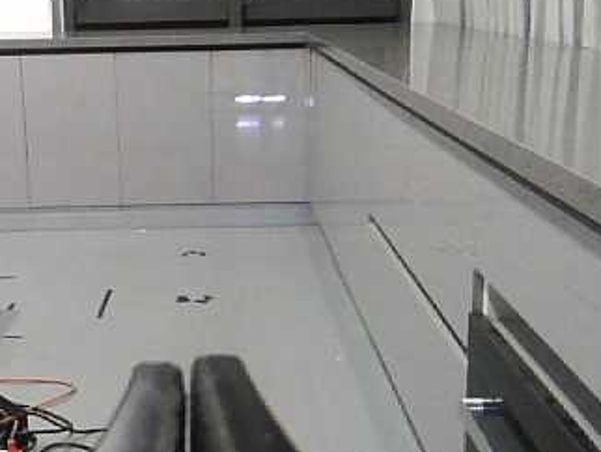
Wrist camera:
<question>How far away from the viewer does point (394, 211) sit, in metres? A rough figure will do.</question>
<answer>Point (394, 211) sits about 2.13m away.</answer>
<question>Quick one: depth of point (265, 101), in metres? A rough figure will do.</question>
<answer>I'd estimate 3.86m.</answer>
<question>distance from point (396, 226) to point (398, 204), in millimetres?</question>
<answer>About 66mm, straight-line.</answer>
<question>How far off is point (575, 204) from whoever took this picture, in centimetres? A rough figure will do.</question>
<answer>It's roughly 105cm from the lens.</answer>
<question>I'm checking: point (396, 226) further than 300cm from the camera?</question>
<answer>No.</answer>
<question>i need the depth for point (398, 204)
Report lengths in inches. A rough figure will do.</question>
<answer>Its depth is about 81in.</answer>
